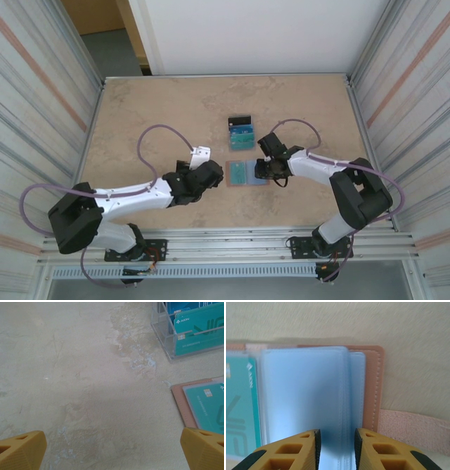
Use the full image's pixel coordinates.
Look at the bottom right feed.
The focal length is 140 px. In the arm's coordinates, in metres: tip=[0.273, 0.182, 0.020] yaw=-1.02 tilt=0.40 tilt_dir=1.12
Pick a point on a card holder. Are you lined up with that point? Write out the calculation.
Card holder: pixel (377, 386)
Where the gripper would land: (339, 433)
Gap right in the picture ≈ 0.025 m
Gap up in the picture ≈ 0.033 m
Picture right, in the arm's axes = (cos(yaw), sin(yaw)) = (cos(-1.02), sin(-1.02)) = (0.523, -0.852)
Picture up, in the arm's axes = (-sin(yaw), cos(yaw)) = (0.852, 0.523)
Move = gap right × picture right + gap up × picture up = 0.025 × (0.523, -0.852) + 0.033 × (0.852, 0.523) = (0.041, -0.004) m
Goal = tip + move = (0.273, 0.182) + (0.041, -0.004) = (0.314, 0.178) m
Length of the move = √(0.041² + (-0.004)²) = 0.041 m
Lined up (within 0.02 m)? 0.041 ≥ 0.02, so no
